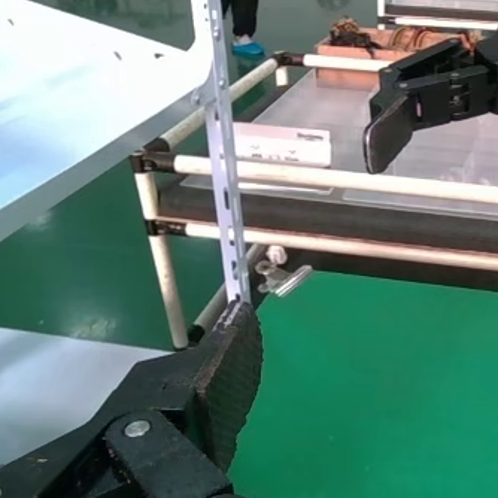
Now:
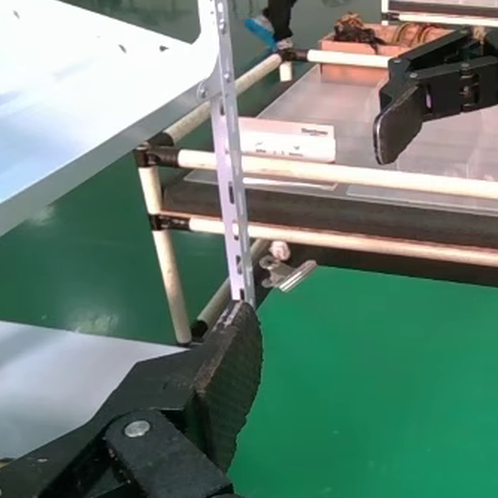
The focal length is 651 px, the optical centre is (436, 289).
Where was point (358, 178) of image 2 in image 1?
[354, 182]
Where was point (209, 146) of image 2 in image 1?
[204, 152]
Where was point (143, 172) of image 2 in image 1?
[140, 177]
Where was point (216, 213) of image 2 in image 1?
[212, 218]
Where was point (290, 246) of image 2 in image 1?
[286, 251]
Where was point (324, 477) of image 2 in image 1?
[320, 482]
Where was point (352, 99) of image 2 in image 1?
[348, 103]
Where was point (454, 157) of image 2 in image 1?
[450, 161]
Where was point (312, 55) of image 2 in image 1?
[308, 60]
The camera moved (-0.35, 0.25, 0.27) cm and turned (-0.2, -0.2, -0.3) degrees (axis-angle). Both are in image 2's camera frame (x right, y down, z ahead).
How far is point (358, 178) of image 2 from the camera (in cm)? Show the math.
In image 1: (354, 182)
Lens distortion: small
With the camera's turn undone = (354, 182) rotated by (0.2, 0.2, 0.3) degrees = (357, 179)
Parallax in x = 357 - 358 = -1 px, too small to triangulate
Depth ≈ 105.9 cm
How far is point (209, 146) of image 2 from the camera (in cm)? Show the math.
In image 1: (204, 152)
Lens distortion: small
With the camera's turn undone = (204, 152) rotated by (0.2, 0.2, 0.3) degrees = (207, 149)
Parallax in y = 149 - 146 = 3 px, too small to triangulate
Depth ≈ 120.9 cm
